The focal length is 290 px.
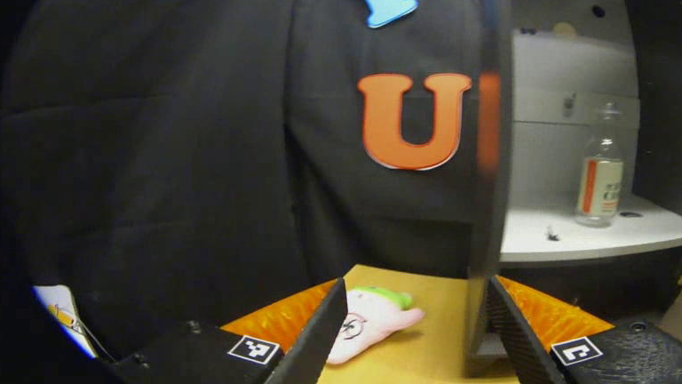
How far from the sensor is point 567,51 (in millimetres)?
364

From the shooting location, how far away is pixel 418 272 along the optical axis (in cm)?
80.1

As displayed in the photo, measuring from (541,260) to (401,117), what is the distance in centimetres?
56.6

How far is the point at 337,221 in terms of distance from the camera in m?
0.88

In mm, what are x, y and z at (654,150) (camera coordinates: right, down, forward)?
(553, -64, 271)

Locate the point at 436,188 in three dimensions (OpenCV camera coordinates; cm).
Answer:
(24.8, -0.9, 71.2)

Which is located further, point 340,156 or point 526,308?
point 340,156

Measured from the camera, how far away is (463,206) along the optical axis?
0.69m

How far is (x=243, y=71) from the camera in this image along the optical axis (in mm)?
711

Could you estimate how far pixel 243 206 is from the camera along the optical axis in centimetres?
78.3

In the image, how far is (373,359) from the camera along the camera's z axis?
1.489ft

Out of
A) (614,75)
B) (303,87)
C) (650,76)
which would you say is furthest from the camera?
(303,87)

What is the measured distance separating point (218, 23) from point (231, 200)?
0.54m

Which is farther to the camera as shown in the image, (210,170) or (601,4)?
(210,170)

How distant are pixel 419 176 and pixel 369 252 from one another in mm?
314

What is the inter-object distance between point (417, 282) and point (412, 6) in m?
0.88

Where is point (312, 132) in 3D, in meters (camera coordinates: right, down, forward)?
(-0.091, -0.194, 0.829)

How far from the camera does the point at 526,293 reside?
0.11m

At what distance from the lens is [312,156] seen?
84.7 cm

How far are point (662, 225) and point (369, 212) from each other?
2.326ft

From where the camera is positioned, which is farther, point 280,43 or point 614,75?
point 280,43

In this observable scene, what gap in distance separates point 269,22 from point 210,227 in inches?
27.10

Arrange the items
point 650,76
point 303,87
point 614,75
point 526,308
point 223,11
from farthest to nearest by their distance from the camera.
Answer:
1. point 303,87
2. point 223,11
3. point 614,75
4. point 650,76
5. point 526,308
